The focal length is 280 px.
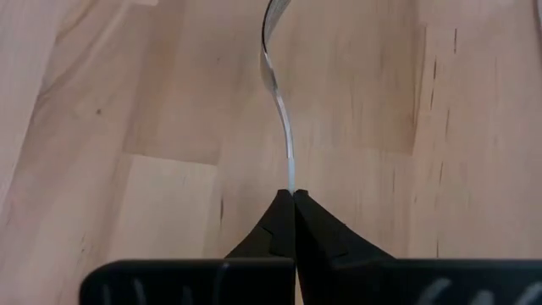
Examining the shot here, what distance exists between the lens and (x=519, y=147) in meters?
0.136

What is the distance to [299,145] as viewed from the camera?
132 mm

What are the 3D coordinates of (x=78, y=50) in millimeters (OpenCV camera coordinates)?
(-96, -52, 136)

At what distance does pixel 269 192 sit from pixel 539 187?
0.131 metres

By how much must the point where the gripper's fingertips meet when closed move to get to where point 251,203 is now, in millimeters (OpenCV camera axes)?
(-19, 4, 17)

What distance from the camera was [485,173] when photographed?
0.133m

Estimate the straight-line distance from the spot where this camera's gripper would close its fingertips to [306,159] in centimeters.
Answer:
2.8

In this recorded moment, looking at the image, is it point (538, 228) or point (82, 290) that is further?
point (538, 228)

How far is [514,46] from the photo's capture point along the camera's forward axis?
145mm

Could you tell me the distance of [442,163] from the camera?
0.133m

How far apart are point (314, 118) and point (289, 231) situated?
0.247 ft

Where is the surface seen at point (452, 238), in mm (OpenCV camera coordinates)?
(85, 39, 127)

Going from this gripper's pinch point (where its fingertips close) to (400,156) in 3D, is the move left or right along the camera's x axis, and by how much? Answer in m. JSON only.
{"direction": "right", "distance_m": 0.053}

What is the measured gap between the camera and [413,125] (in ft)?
0.445

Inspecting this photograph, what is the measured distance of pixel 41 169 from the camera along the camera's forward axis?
0.411 ft

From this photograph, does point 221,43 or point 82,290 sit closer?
point 82,290

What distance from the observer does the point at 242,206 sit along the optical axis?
0.412ft

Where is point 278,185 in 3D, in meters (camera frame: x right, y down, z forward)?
(0.004, 0.015, 0.128)

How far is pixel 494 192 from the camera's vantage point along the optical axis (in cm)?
13.1

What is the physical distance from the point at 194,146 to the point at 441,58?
13.5cm

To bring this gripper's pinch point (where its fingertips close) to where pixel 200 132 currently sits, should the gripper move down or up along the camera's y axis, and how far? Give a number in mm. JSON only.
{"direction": "up", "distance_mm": 29}

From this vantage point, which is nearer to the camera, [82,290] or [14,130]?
[82,290]

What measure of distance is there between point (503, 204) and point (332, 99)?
0.315ft

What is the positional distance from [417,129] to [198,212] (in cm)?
11.3

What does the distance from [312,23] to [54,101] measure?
0.439 ft
